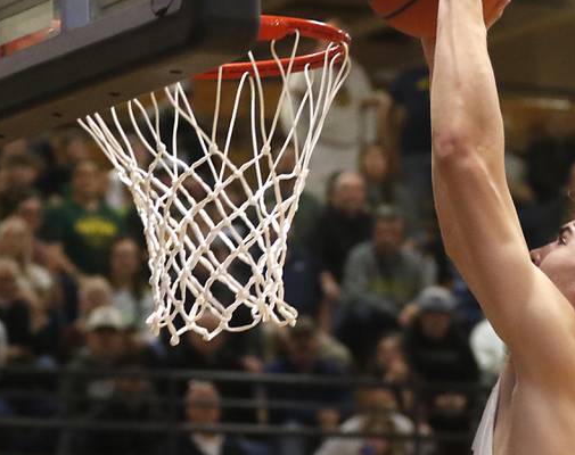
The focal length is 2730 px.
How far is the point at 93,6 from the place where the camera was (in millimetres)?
4680

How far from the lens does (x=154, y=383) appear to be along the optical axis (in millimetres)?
15137

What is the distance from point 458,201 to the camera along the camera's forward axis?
4.41 m

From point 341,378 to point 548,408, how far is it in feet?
29.4

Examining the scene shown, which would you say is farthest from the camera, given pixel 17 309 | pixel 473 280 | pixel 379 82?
pixel 379 82

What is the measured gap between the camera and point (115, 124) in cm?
626

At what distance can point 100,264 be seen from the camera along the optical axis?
15459 mm

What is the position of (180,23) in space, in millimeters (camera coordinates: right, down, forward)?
(-168, -320, 4265)

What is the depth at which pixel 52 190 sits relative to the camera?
16375 mm

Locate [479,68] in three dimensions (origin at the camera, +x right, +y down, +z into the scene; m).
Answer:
(0.31, -0.26, 4.44)

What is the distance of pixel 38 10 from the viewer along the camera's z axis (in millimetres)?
4850

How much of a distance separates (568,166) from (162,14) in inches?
600

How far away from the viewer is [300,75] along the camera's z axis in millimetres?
6945

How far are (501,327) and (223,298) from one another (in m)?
9.01

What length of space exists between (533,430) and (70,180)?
1200 cm

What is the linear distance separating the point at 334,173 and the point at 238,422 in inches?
92.6

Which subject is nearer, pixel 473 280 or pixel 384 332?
pixel 473 280

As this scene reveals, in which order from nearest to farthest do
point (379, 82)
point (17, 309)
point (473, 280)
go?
point (473, 280) → point (17, 309) → point (379, 82)

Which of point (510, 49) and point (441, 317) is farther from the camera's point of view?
point (510, 49)

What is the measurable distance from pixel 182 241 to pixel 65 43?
4.40 ft

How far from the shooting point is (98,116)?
603 centimetres

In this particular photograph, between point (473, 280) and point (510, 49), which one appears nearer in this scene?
point (473, 280)

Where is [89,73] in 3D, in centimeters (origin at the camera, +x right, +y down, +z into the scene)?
(-33, -26, 457)
